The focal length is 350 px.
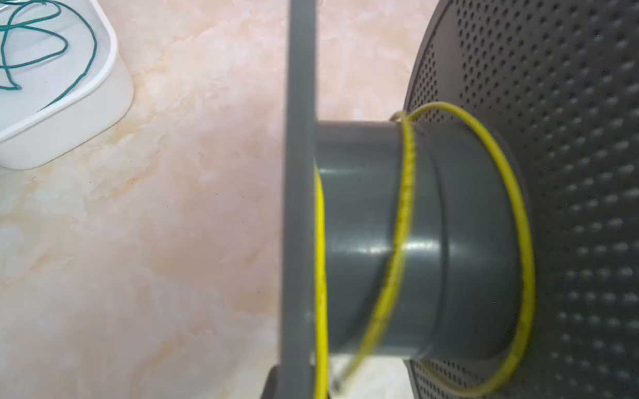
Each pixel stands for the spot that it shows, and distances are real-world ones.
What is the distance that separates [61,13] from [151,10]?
10.2 centimetres

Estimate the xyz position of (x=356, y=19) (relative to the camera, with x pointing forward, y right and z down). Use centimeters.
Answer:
(39.5, 4.1, -19.2)

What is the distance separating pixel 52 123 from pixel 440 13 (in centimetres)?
30.5

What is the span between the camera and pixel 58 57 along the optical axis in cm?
35.7

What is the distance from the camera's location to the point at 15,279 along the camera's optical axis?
0.278 metres

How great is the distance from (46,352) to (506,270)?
1.065ft

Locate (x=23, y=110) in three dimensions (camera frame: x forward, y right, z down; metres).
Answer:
(0.332, -0.305, -0.086)

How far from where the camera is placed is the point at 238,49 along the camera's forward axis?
37.4 cm

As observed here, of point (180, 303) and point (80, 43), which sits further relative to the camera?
point (80, 43)

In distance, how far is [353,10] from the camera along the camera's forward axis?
15.76 inches

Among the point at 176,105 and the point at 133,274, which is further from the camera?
the point at 176,105

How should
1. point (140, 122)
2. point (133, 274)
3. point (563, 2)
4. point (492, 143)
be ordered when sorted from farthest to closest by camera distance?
point (140, 122) → point (133, 274) → point (492, 143) → point (563, 2)

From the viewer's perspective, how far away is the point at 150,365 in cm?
26.2

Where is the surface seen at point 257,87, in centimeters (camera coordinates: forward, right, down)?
(35.7, -6.7, -11.0)

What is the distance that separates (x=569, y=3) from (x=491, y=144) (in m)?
0.037

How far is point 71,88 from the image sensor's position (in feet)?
1.092

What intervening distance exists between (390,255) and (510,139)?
0.154 feet

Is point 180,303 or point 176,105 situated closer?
point 180,303

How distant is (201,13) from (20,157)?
0.774ft

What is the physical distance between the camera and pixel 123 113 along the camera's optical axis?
33.2cm

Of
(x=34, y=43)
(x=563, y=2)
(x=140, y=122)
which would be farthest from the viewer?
(x=34, y=43)

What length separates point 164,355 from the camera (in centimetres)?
26.5

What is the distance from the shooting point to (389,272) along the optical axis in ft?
0.310
